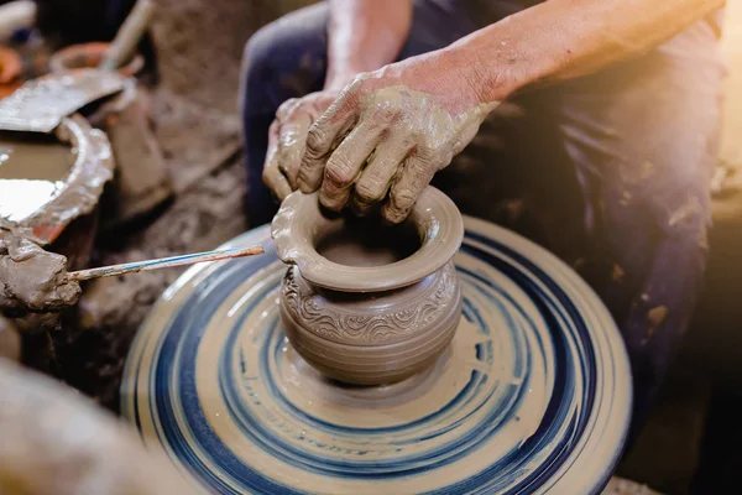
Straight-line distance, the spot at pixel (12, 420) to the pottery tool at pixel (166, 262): 265 mm.
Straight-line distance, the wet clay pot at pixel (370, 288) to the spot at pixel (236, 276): 225 mm.
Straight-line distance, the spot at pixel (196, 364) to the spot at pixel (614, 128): 435 mm.
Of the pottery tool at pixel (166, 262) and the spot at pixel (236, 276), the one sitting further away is the spot at pixel (236, 276).
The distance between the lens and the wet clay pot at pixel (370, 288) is 609 mm.
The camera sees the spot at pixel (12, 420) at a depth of 416 mm.
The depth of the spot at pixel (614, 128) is 854 mm.
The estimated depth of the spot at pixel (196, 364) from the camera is 723 mm.
